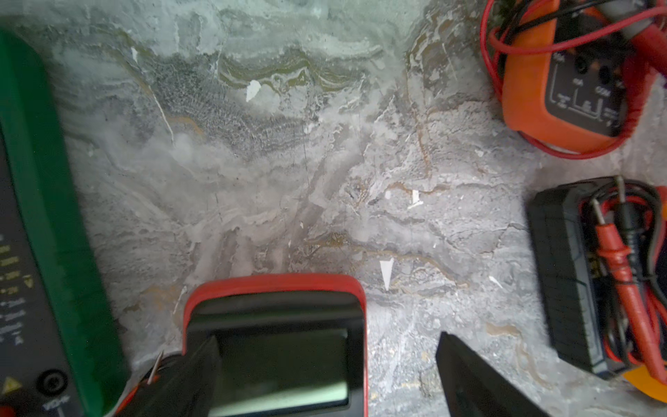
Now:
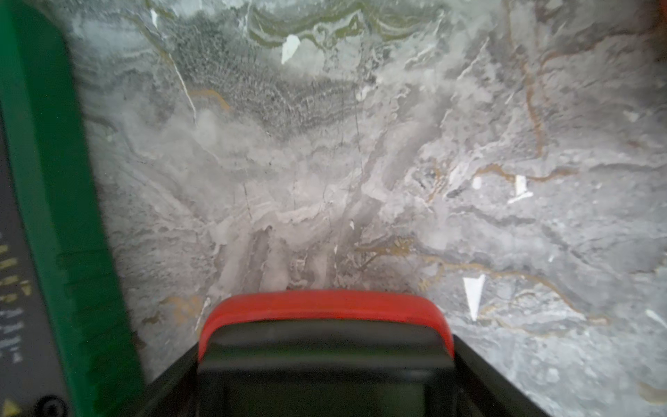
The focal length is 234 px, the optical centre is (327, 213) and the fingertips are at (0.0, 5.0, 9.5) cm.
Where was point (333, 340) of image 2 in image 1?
[285, 305]
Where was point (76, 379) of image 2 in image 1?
[76, 353]
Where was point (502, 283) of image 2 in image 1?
[404, 263]
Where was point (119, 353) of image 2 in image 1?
[107, 335]
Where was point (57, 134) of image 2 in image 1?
[45, 150]
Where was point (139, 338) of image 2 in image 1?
[121, 324]
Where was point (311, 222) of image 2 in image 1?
[270, 223]
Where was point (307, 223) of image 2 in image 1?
[267, 224]
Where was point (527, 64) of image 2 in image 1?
[418, 115]
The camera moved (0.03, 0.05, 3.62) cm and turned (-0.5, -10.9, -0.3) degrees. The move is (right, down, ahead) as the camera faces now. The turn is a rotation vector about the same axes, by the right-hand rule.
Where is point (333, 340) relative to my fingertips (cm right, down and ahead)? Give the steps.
In image 1: (285, 305)
Lens distortion: small
Corrected for the turn = (285, 305) rotated by (0.5, 10.9, 0.3) degrees = (330, 301)
Shift in y = 301 - 340 = -39 px
Pixels from centre = 301 - 213 = 88 px
Depth = (focal length * move down - pixels from centre * move ahead) / shift = (234 * 0.05 - 88 * 3.62) / (-39) = (11.7 - 318.56) / (-39) = -306.86 / (-39) = 7.9 cm
Right of the camera ~ 0.2 cm
Down from the camera ~ 4.0 cm
Offset = (right, down, depth) - fingertips = (0.2, 4.0, 7.9) - (0.0, 5.0, 9.5) = (0.2, -1.0, -1.6) cm
Between the fingers? maybe
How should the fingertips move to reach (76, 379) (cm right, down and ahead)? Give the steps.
In image 1: (76, 353)
Lens distortion: small
Corrected for the turn = (76, 353) rotated by (0.5, 10.9, 0.3) degrees = (157, 328)
Shift in x = 157 - 76 = 81 px
Pixels from centre = 157 - 327 = -170 px
Depth = (focal length * move right - pixels from centre * move ahead) / shift = (234 * 0.03 - (-170) * 3.62) / 81 = (7.02 - (-615.4)) / 81 = 622.42 / 81 = 7.7 cm
Right of the camera ~ -8.3 cm
Down from the camera ~ 5.1 cm
Offset = (right, down, depth) - fingertips = (-8.3, 5.1, 7.7) - (0.0, 5.0, 9.5) = (-8.3, 0.1, -1.8) cm
Between the fingers? no
